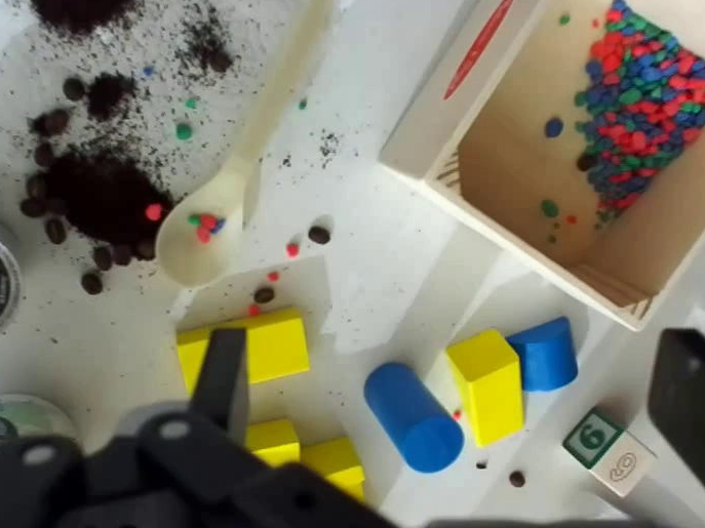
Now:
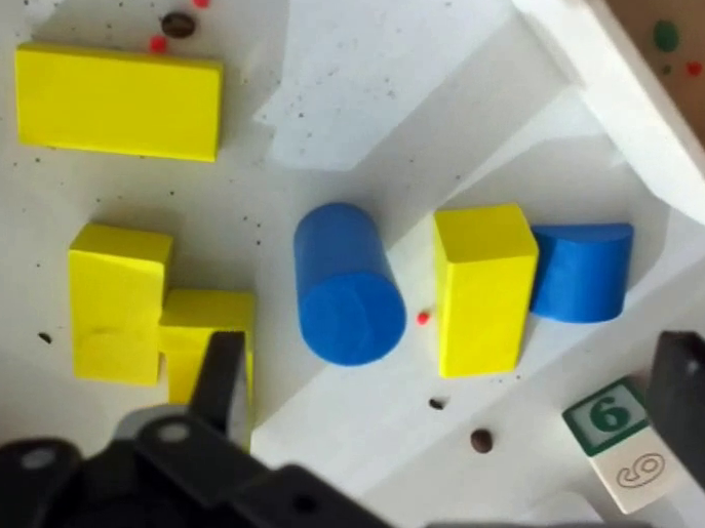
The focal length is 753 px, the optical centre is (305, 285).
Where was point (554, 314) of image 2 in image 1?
[539, 388]
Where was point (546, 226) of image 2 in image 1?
[515, 334]
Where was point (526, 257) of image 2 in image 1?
[513, 363]
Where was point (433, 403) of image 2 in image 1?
[479, 465]
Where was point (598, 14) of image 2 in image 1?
[519, 246]
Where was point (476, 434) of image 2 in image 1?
[512, 475]
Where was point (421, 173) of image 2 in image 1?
[430, 329]
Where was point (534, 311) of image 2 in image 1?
[525, 389]
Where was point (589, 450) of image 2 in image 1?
[587, 464]
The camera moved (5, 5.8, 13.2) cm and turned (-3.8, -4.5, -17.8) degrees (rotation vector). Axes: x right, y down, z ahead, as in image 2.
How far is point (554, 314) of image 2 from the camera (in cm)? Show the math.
In image 1: (539, 388)
Lens distortion: small
Without the rotation = (539, 388) rotated by (3.8, 4.5, 17.8) degrees = (566, 417)
Parallax in y = 417 - 314 = 103 px
Pixels from centre = 417 - 285 = 132 px
Depth = (focal length * move down - pixels from centre * move ahead) / parallax = (753 * 5.8 - 132 * 13.2) / 103 = (4367.4 - 1742.4) / 103 = 2625 / 103 = 25.5 cm
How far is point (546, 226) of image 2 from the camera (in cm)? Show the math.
In image 1: (515, 334)
Lens distortion: small
Without the rotation = (515, 334) rotated by (3.8, 4.5, 17.8) degrees = (560, 358)
Parallax in y = 358 - 226 = 132 px
Pixels from centre = 358 - 285 = 73 px
Depth = (focal length * move down - pixels from centre * move ahead) / parallax = (753 * 5.8 - 73 * 13.2) / 132 = (4367.4 - 963.6) / 132 = 3403.8 / 132 = 25.8 cm
